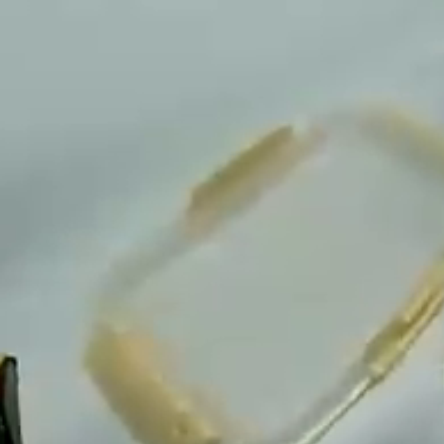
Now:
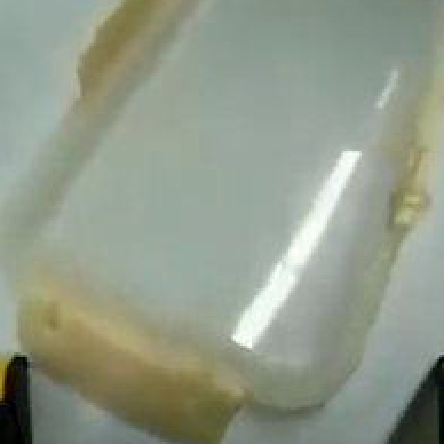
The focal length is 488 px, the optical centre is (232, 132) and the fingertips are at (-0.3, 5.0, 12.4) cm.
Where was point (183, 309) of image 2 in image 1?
[205, 372]
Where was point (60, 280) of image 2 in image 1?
[131, 327]
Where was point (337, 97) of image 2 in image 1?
[377, 268]
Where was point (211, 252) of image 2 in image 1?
[241, 342]
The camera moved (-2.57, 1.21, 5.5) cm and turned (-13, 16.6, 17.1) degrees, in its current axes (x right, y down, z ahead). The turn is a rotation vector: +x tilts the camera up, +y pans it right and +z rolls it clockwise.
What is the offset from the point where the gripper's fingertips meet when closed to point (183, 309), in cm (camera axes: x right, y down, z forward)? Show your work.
Match in image 1: (205, 372)
Lens distortion: too large to triangulate
Estimated depth: about 12.7 cm
Right of the camera: about -1.4 cm
Down from the camera: about 4.9 cm
From the fingertips = (right, down, depth) - fingertips = (-1.4, 4.9, 12.7) - (-0.3, 5.0, 12.4) = (-1.1, -0.1, 0.3) cm
Would closing now pinch that exact spot? yes
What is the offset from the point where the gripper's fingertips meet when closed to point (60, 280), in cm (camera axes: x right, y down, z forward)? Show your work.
Match in image 1: (131, 327)
Lens distortion: too large to triangulate
Estimated depth: about 13.1 cm
Right of the camera: about -5.0 cm
Down from the camera: about 4.3 cm
From the fingertips = (right, down, depth) - fingertips = (-5.0, 4.3, 13.1) - (-0.3, 5.0, 12.4) = (-4.7, -0.7, 0.7) cm
Would closing now pinch that exact spot? maybe
